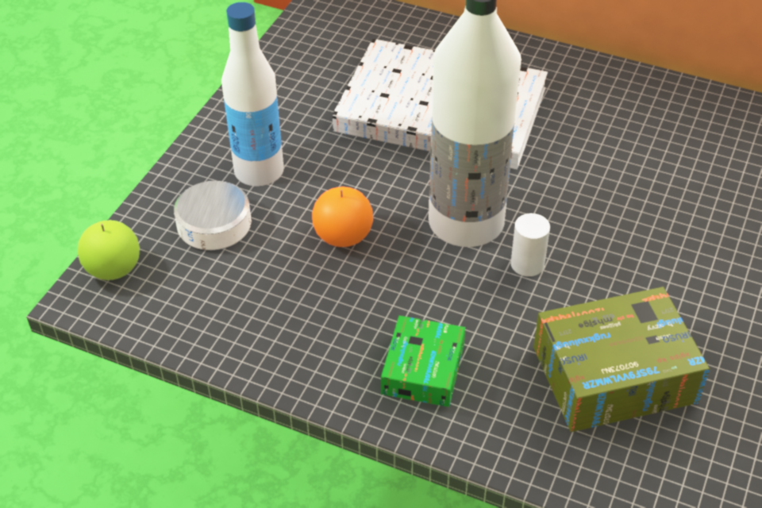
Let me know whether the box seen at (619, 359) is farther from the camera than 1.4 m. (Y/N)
N.
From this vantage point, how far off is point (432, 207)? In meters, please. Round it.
Approx. 1.3 m.
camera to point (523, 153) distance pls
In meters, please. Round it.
Approx. 1.4 m.
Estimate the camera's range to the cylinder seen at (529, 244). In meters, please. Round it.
Approx. 1.2 m.
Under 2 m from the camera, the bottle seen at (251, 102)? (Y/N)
Y.
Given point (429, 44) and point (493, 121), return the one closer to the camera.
Point (493, 121).
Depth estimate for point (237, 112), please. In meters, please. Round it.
Approx. 1.3 m.
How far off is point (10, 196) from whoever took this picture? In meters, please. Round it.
Approx. 2.2 m.
